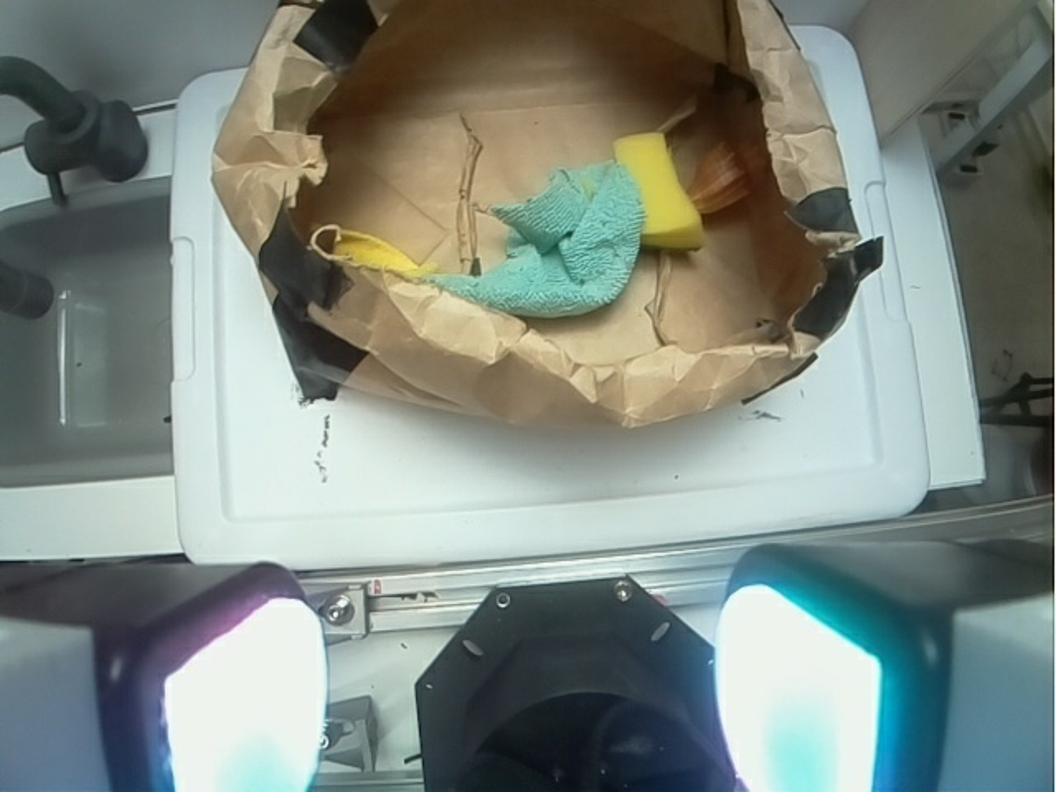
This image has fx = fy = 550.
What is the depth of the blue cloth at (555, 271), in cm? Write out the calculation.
Actual size: about 6.4 cm
Endpoints: (517, 204), (580, 314)
Size in the image = sqrt((580 - 517)^2 + (314 - 204)^2) = 127 px
Distance = focal length * actual size / size in the image = 550 * 6.4 / 127 = 27.7 cm
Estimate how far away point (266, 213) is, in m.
0.19
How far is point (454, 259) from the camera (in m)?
0.30
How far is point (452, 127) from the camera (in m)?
0.31
